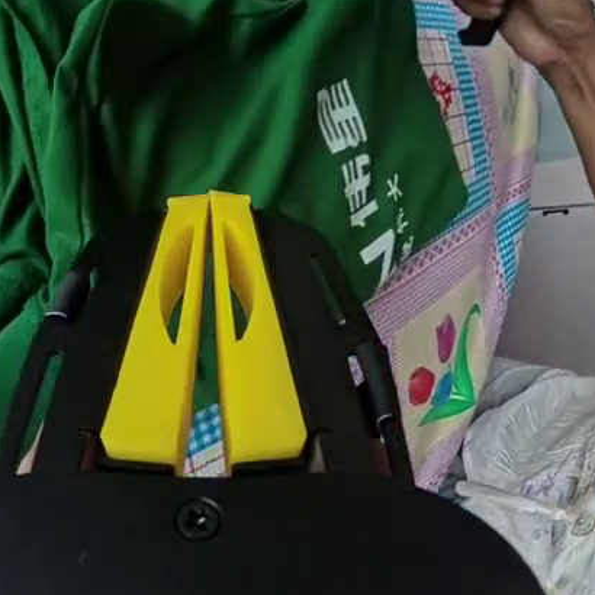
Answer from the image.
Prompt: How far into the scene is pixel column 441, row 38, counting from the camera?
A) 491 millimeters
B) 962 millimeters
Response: A

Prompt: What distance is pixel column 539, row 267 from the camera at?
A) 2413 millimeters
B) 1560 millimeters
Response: A

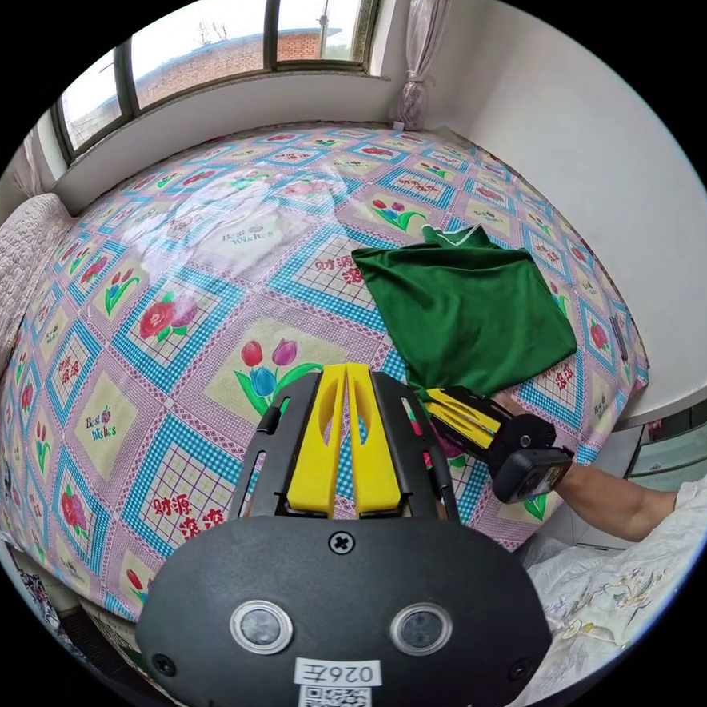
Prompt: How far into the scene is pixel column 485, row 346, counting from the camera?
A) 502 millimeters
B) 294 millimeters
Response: A

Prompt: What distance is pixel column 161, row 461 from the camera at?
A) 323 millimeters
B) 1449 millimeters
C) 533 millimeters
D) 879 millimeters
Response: A

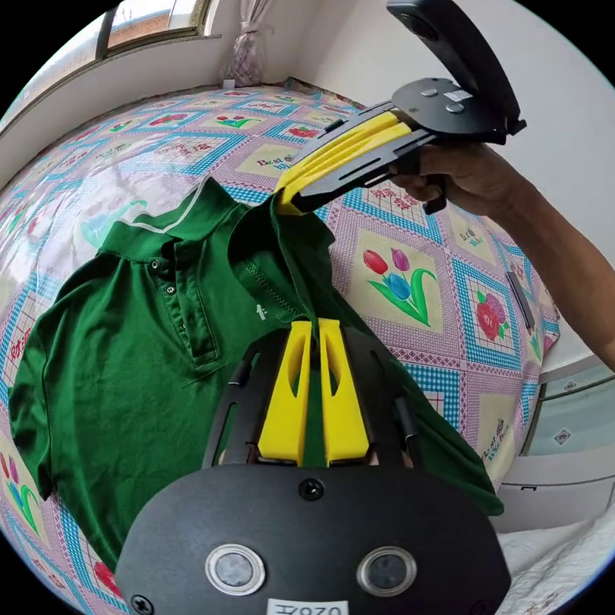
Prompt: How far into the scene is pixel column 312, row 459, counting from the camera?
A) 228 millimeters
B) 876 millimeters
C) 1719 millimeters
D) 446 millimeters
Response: A

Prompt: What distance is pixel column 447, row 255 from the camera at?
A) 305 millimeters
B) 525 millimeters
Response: B

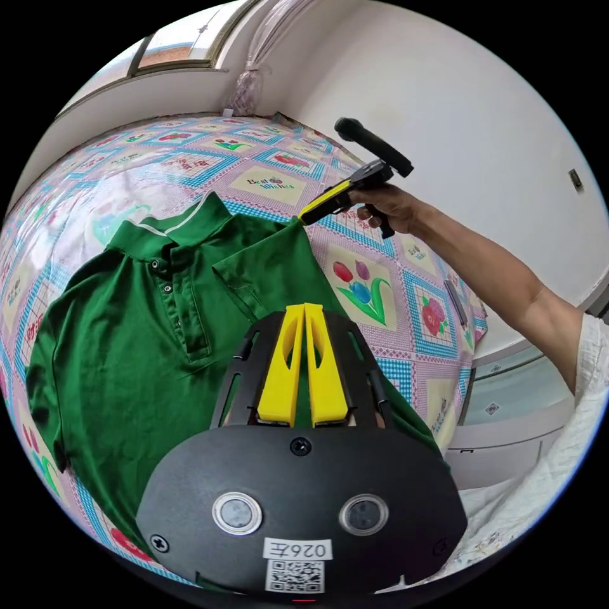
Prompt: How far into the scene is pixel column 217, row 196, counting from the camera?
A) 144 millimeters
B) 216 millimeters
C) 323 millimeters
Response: C

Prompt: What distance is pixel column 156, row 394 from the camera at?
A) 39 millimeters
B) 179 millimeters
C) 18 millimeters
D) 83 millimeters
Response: B

